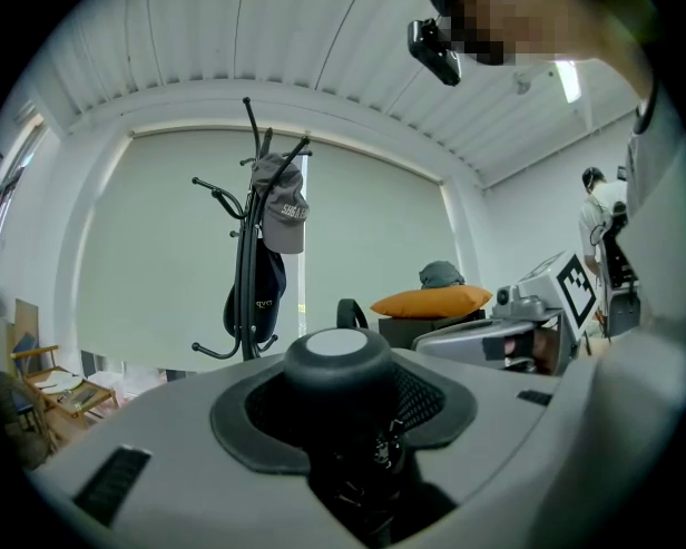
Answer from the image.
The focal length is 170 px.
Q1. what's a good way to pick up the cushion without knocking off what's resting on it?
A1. take the grey item off the top first, then lift the cushion with a gentle grip on its sides.

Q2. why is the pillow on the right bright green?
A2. it's not green, the pillow is orange.

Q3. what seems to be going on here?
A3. it's hard to say for sure, but it looks like some robotics work or data collection, perhaps involving the hats on the stand.

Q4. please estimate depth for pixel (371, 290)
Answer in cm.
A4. 120.9 centimetres

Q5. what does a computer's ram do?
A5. it temporarily holds the data and programs the computer is using so they can be reached quickly.

